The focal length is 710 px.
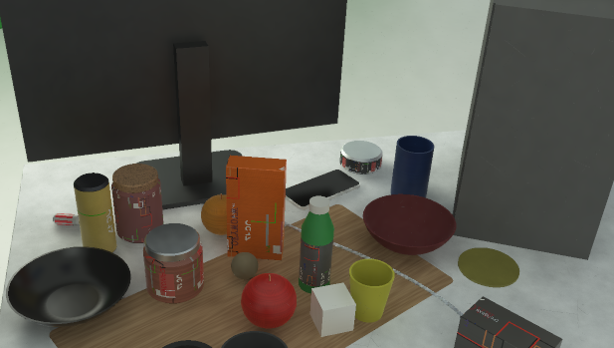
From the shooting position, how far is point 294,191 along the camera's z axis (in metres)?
1.332

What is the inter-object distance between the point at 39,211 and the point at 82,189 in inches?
8.67

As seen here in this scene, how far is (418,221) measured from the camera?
126.1 cm

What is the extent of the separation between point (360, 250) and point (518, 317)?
0.311m

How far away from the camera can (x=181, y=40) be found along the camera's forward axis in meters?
1.213

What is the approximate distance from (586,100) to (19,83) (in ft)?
2.928

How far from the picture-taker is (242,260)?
1.096 metres

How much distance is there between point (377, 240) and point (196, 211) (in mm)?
335

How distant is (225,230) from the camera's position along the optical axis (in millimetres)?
1191

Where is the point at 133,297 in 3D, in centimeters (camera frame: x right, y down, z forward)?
(-26.2, 18.7, 107.1)

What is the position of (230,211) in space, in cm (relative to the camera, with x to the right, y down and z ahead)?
(-12.1, 6.0, 112.1)

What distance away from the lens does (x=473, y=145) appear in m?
1.155

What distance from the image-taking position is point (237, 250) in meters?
1.160

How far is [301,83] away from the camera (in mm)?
1335

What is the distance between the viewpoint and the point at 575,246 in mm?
1199

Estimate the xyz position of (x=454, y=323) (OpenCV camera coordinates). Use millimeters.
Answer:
(221, 224, 1055)
